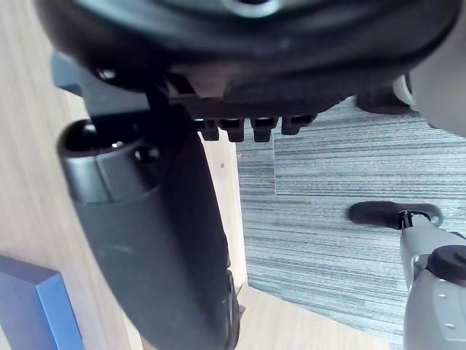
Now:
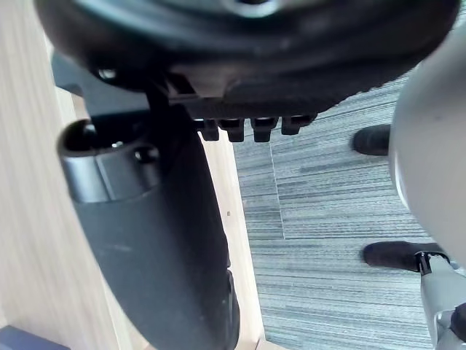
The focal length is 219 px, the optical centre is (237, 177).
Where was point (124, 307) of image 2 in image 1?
on the gripper
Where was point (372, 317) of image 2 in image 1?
[348, 270]
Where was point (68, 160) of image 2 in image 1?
on the gripper
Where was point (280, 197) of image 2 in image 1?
[276, 153]
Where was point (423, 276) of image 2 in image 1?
[404, 229]
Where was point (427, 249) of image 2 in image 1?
[410, 208]
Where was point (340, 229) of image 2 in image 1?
[330, 187]
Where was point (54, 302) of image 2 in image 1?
[43, 226]
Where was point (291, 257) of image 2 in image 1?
[280, 212]
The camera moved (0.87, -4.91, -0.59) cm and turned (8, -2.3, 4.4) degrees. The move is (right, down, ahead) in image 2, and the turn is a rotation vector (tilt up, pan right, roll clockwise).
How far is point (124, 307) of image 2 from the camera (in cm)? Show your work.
In image 1: it moves with the camera, so can't triangulate
Depth ≈ 7.0 cm
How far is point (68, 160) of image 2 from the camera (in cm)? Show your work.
In image 1: it moves with the camera, so can't triangulate
Depth ≈ 4.8 cm
